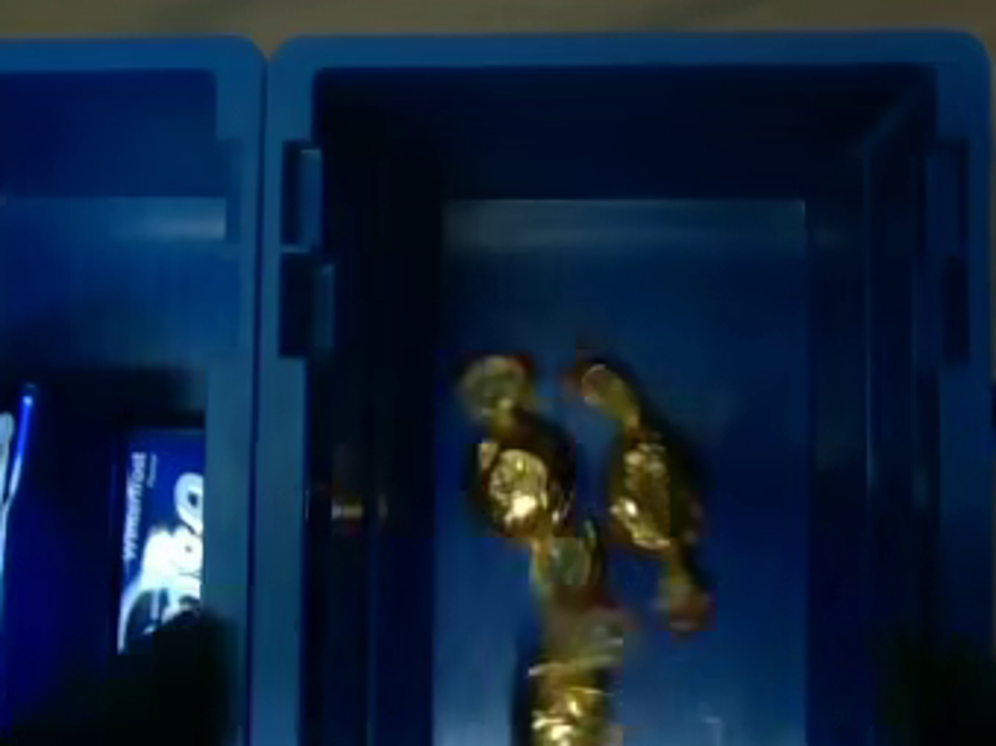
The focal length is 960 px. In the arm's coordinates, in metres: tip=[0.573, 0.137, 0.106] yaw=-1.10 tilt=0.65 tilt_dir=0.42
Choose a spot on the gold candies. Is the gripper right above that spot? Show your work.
Gold candies: at (577, 533)
Where the gripper would land: (599, 484)
Gap right in the picture ≈ -0.005 m
Gap up in the picture ≈ -0.010 m
Picture right, in the arm's axes = (cos(yaw), sin(yaw)) = (cos(-1.10), sin(-1.10)) = (0.454, -0.891)
Picture up, in the arm's axes = (-sin(yaw), cos(yaw)) = (0.891, 0.454)
Move = gap right × picture right + gap up × picture up = -0.005 × (0.454, -0.891) + (-0.010) × (0.891, 0.454) = (-0.011, 0.000) m
New position = tip + move = (0.573, 0.137) + (-0.011, 0.000) = (0.562, 0.137) m
Length of the move = √((-0.011)² + 0.000²) = 0.011 m
Lined up (within 0.02 m)? 0.011 < 0.02, so yes
